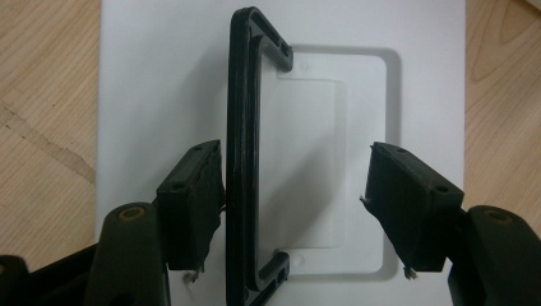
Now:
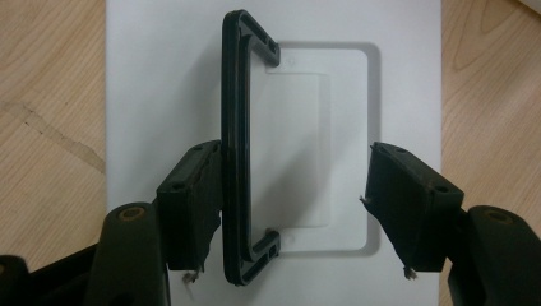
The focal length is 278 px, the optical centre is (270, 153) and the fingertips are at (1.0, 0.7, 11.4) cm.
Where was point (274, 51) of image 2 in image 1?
[287, 55]
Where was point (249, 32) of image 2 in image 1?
[260, 33]
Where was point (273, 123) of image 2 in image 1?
[283, 130]
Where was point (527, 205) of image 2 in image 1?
out of view
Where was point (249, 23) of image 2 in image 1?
[260, 23]
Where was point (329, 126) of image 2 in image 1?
[344, 136]
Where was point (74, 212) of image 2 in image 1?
[58, 226]
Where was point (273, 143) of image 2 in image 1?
[281, 150]
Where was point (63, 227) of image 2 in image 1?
[45, 243]
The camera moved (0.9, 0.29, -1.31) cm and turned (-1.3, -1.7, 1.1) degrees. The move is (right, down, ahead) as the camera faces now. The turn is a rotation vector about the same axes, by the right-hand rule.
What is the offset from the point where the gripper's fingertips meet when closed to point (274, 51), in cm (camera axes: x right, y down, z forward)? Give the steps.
Same point in image 1: (287, 55)
Lens distortion: small
With the camera's turn undone = (287, 55) rotated by (1.3, 1.7, -1.1) degrees = (294, 47)
Shift in x = 294 - 274 = 20 px
Pixels from centre = 294 - 270 = 24 px
Depth = (focal length * move right - pixels from centre * move ahead) / shift = (278 * 0.9 - 24 * (-1.31)) / 20 = (250.2 - (-31.44)) / 20 = 281.64 / 20 = 14.1 cm
Right of the camera = (x - centre x) * depth / focal length = (274 - 270) * 14.1 / 278 = 0.2 cm
Down from the camera = (y - centre y) * depth / focal length = (51 - 153) * 14.1 / 278 = -5.2 cm
Offset = (right, down, depth) - fingertips = (0.2, -5.2, 14.1) - (1.0, 0.7, 11.4) = (-0.8, -5.9, 2.7) cm
Would closing now pinch that exact spot? no
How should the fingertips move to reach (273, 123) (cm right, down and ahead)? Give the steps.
Same point in image 1: (283, 130)
Lens distortion: small
With the camera's turn undone = (283, 130) rotated by (1.3, 1.7, -1.1) degrees = (291, 123)
Shift in x = 291 - 273 = 18 px
Pixels from centre = 291 - 270 = 21 px
Depth = (focal length * move right - pixels from centre * move ahead) / shift = (278 * 0.9 - 21 * (-1.31)) / 18 = (250.2 - (-27.51)) / 18 = 277.71 / 18 = 15.4 cm
Right of the camera = (x - centre x) * depth / focal length = (273 - 270) * 15.4 / 278 = 0.2 cm
Down from the camera = (y - centre y) * depth / focal length = (123 - 153) * 15.4 / 278 = -1.7 cm
Offset = (right, down, depth) - fingertips = (0.2, -1.7, 15.4) - (1.0, 0.7, 11.4) = (-0.8, -2.4, 4.0) cm
Would closing now pinch that exact spot? no
